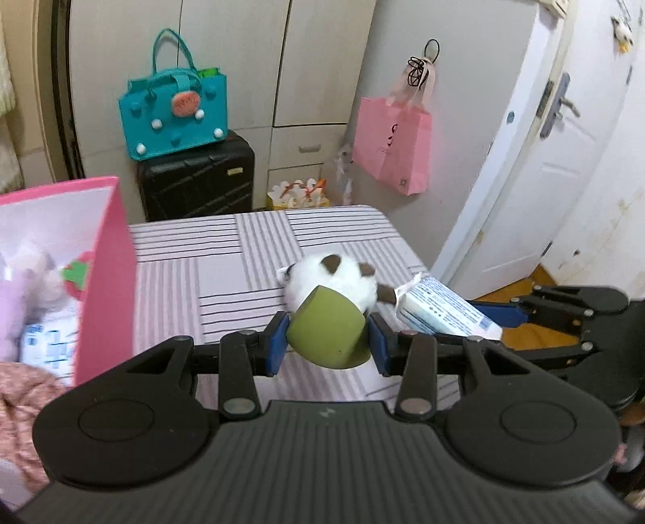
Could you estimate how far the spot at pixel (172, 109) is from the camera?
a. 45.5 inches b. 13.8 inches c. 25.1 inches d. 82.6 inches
c
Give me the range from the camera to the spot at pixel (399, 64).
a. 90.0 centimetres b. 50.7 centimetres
a
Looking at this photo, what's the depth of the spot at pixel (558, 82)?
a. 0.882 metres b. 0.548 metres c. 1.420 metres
b
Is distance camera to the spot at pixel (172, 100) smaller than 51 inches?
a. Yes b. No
a
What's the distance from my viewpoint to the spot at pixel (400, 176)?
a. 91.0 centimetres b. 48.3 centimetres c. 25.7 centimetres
a
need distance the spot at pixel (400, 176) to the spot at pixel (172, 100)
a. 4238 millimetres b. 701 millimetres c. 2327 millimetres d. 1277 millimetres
b
